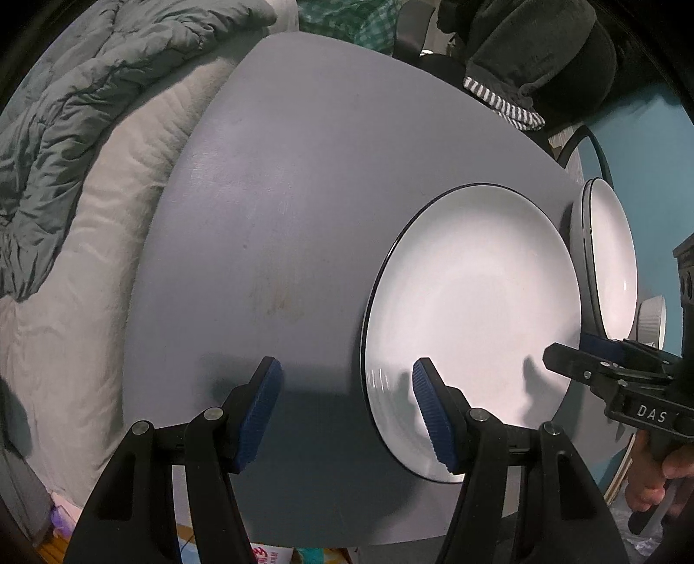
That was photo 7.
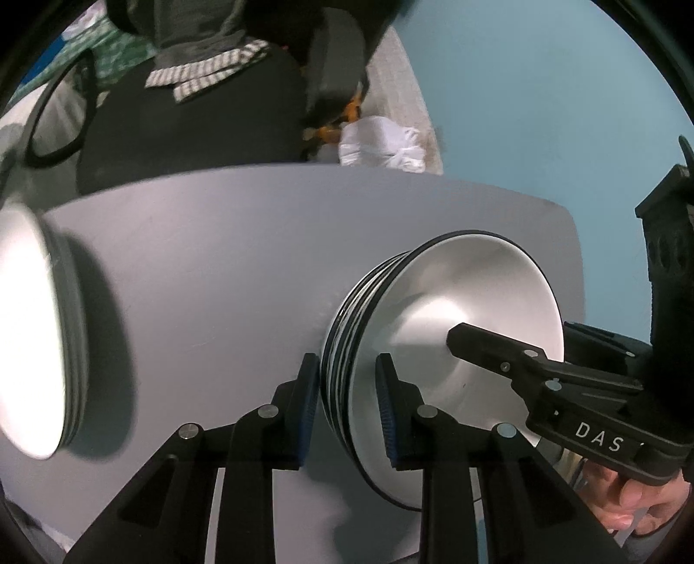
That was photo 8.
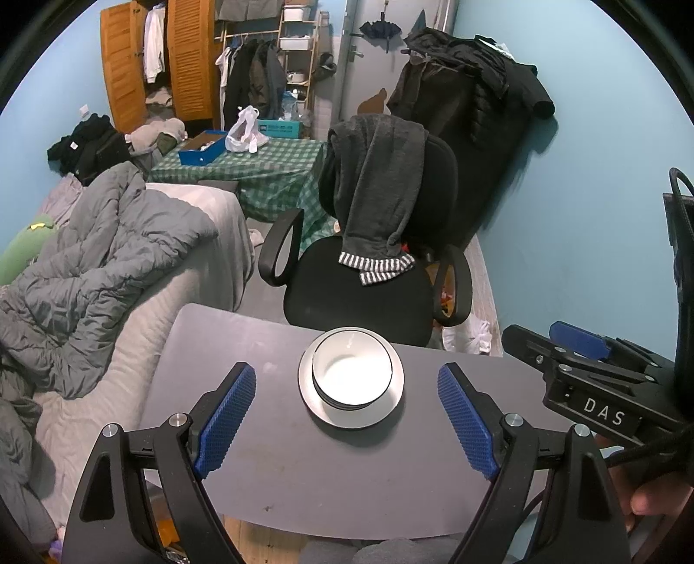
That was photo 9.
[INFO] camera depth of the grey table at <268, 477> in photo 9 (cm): 34.5
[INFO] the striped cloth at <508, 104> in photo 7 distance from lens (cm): 44.1
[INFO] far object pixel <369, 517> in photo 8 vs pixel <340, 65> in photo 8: pixel <340, 65> in photo 8
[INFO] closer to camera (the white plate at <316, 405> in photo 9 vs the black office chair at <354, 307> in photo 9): white plate
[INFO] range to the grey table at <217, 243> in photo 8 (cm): 16.3
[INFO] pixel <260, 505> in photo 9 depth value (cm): 31.3
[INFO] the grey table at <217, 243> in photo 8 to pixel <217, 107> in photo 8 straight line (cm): 39.2
